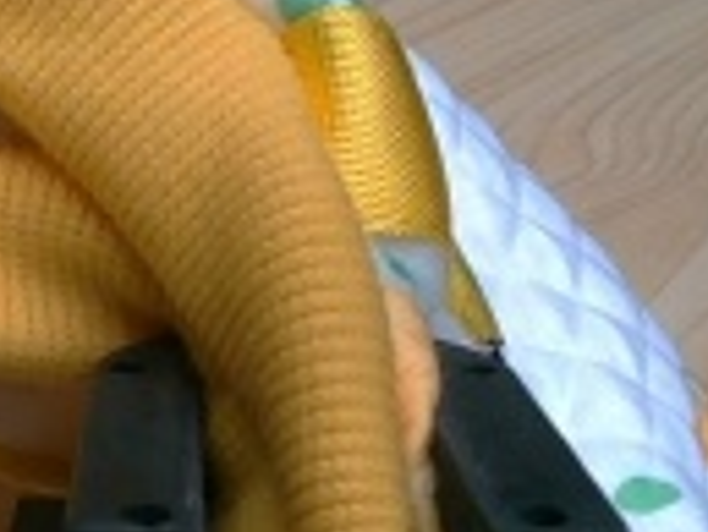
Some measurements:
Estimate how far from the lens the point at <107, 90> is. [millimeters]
93 millimeters
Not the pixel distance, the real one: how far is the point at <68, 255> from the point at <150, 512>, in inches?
1.2 inches
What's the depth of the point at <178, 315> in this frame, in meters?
0.096 meters
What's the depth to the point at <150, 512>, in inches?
3.1 inches
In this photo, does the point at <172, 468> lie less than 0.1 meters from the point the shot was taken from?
yep
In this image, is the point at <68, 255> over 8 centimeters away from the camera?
yep
